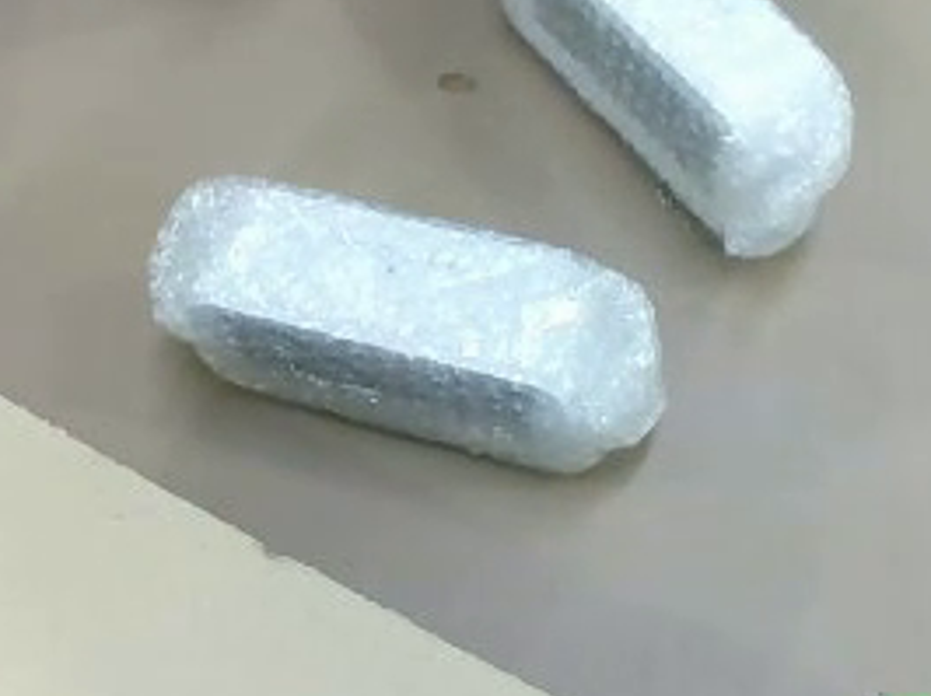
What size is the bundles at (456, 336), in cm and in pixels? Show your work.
Real size: about 17.7 cm
Edges: (152, 261), (662, 388)
Size in pixels = sqrt((662 - 152)^2 + (388 - 261)^2) = 526 px
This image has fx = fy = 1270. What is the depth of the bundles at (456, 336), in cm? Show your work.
Distance from the camera = focal length * real size / size in pixels = 1270 * 17.7 / 526 = 42.7 cm
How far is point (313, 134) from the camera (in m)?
0.518
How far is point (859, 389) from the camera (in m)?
0.465
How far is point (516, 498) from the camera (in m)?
0.460
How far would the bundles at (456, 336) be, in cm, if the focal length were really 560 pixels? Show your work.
Distance from the camera = focal length * real size / size in pixels = 560 * 17.7 / 526 = 18.8 cm
